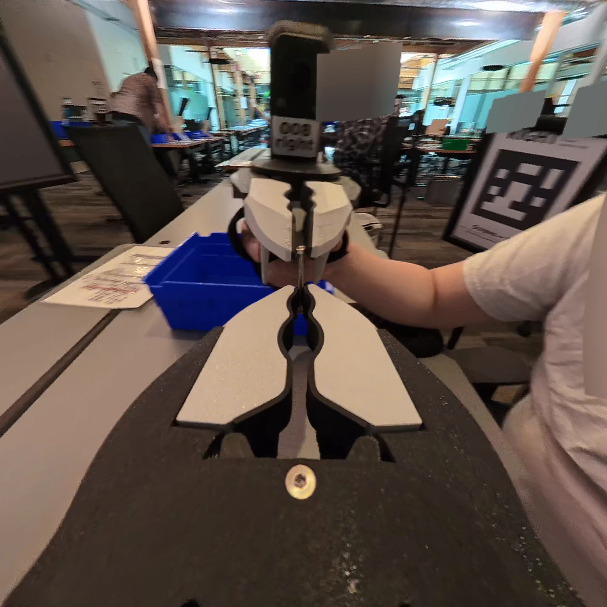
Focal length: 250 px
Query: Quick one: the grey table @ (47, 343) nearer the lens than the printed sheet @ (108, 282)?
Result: Yes.
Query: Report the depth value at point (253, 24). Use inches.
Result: The depth is 176.2 inches.
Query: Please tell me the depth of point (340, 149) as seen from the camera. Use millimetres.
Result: I'd say 1968 millimetres.
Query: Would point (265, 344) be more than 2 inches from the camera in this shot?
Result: Yes.
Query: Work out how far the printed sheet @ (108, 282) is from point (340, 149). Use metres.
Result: I get 1.952 metres.
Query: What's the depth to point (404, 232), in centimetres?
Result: About 294.7 centimetres.
